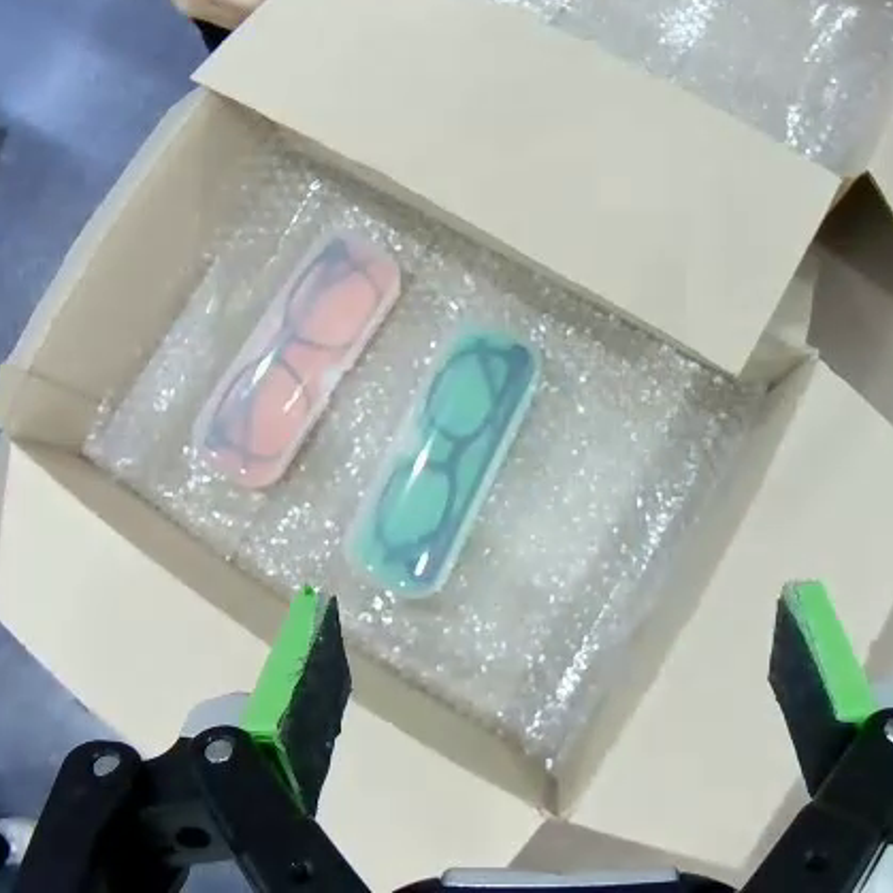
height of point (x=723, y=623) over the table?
It's 9.9 cm up.

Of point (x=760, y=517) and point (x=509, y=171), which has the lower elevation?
It's point (x=509, y=171).

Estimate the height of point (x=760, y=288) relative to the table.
Its height is 8.4 cm.

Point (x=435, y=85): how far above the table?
Its height is 8.0 cm.

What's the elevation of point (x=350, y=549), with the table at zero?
It's 0.0 cm up.

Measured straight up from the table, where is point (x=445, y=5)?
Its height is 9.6 cm.

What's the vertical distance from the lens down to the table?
The camera is at 44.6 cm.

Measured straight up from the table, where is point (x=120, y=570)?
It's 6.4 cm up.

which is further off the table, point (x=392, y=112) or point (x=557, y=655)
It's point (x=392, y=112).

